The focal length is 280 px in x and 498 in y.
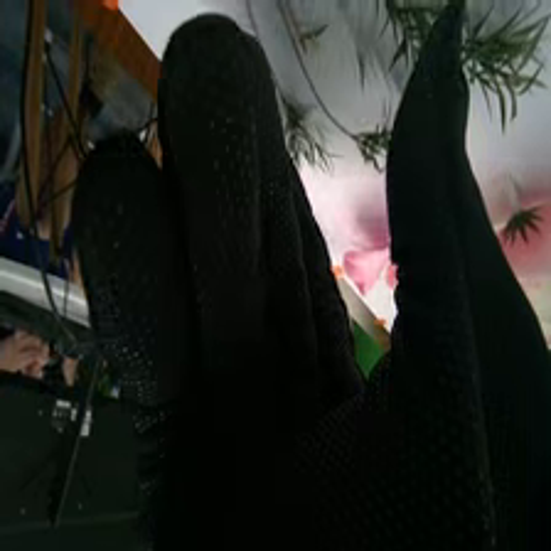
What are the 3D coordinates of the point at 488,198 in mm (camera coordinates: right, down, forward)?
(124, -25, 162)

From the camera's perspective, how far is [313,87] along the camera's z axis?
141mm

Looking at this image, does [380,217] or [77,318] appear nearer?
[380,217]

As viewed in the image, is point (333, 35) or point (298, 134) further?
point (298, 134)

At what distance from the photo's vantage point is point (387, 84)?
0.133 meters

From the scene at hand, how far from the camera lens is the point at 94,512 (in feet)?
2.114

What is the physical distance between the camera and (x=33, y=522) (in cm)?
53.4

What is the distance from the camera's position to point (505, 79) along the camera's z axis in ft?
0.398

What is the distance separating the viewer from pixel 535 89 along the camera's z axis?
121 millimetres

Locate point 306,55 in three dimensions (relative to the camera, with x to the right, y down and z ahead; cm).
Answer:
(1.3, -5.8, 13.2)

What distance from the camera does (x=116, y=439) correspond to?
69.1cm

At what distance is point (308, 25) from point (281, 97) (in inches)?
1.17

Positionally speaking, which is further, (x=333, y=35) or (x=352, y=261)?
(x=352, y=261)

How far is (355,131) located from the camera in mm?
154

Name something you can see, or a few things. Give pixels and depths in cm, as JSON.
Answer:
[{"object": "pink flower", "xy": [367, 266], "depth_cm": 20.1}]

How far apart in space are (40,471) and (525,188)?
0.763 metres

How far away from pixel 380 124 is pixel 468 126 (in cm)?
4.3

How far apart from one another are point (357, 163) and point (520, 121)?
0.252ft
